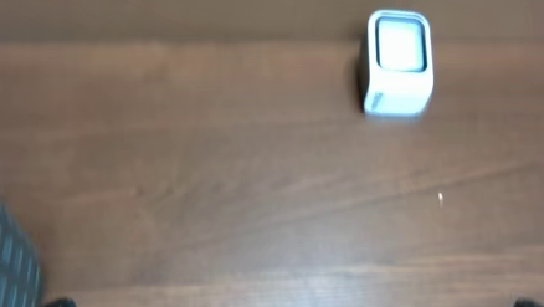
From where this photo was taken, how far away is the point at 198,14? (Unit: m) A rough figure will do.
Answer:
0.62 metres
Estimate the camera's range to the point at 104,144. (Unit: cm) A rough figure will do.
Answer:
52 centimetres
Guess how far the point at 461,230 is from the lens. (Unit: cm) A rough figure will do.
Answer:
49 centimetres
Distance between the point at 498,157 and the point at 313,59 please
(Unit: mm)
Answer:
308 millimetres
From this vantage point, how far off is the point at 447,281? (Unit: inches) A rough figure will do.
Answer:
18 inches
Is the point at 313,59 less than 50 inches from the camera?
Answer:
yes
